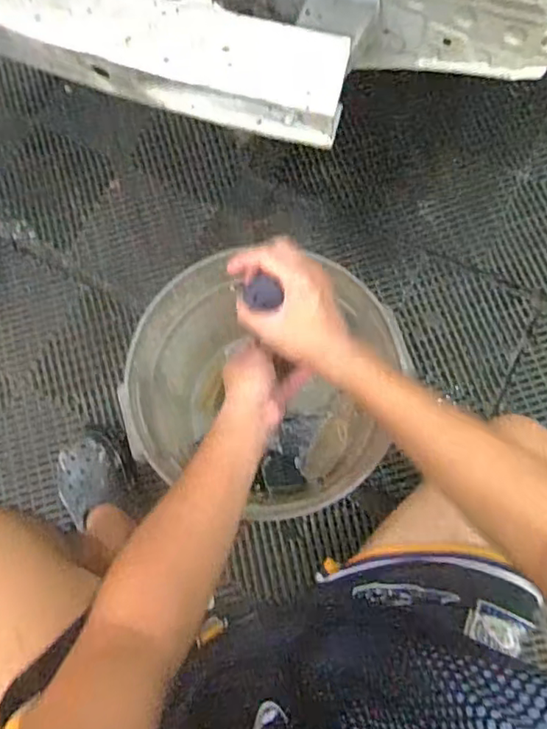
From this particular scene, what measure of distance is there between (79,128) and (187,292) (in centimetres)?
54.7

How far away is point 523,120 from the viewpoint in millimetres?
1023

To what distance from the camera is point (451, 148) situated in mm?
1013

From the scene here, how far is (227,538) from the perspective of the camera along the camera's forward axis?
49.6 centimetres

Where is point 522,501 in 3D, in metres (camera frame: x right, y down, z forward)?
(0.179, 0.099, 0.415)

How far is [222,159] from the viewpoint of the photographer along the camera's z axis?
1026mm

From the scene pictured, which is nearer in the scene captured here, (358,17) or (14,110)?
(358,17)

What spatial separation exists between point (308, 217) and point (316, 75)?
47.9 cm

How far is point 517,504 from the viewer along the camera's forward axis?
0.42 metres

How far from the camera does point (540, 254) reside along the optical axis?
0.98 meters

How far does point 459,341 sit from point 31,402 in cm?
72.1

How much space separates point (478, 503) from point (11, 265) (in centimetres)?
87.7

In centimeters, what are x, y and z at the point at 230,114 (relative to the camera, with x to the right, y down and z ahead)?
(-4.6, -26.5, 59.3)

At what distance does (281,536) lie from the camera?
0.88 m

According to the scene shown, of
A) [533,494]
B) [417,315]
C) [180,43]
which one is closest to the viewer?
[533,494]

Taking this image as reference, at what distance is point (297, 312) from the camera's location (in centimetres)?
53.0

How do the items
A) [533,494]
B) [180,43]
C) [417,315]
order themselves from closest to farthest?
[533,494] < [180,43] < [417,315]

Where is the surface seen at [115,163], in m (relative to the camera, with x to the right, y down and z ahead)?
(-0.292, -0.372, 1.033)

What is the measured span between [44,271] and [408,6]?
72.4cm

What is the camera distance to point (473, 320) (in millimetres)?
958

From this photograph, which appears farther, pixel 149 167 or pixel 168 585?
pixel 149 167

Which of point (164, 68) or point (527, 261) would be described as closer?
point (164, 68)

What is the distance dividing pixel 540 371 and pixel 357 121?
1.717ft
